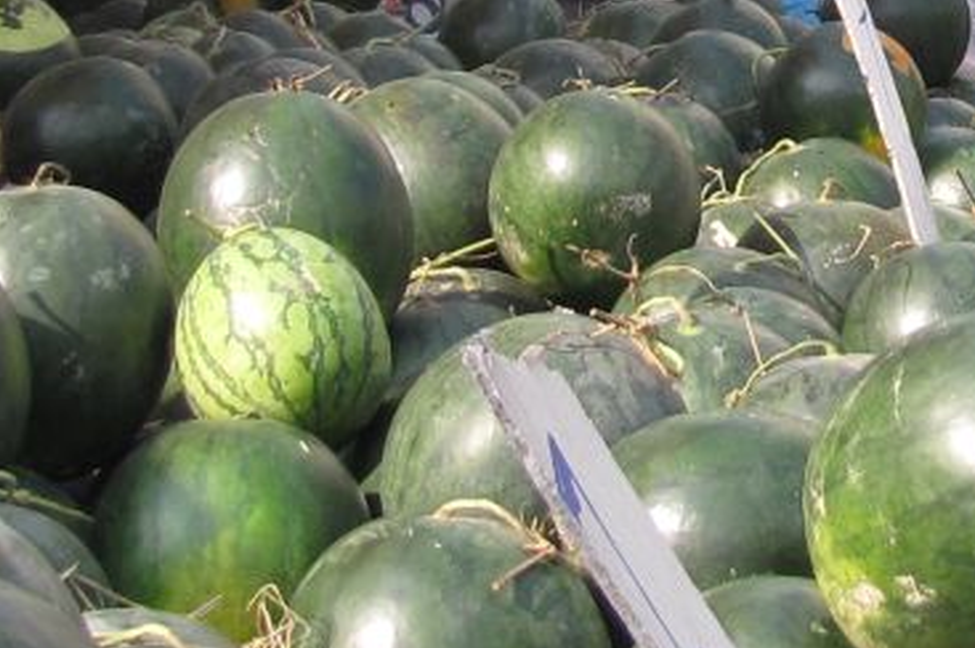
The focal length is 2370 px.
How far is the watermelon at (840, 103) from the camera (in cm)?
410.5
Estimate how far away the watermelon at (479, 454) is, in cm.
243.4
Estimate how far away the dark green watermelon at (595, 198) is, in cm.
316.8
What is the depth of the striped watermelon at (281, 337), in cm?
264.3
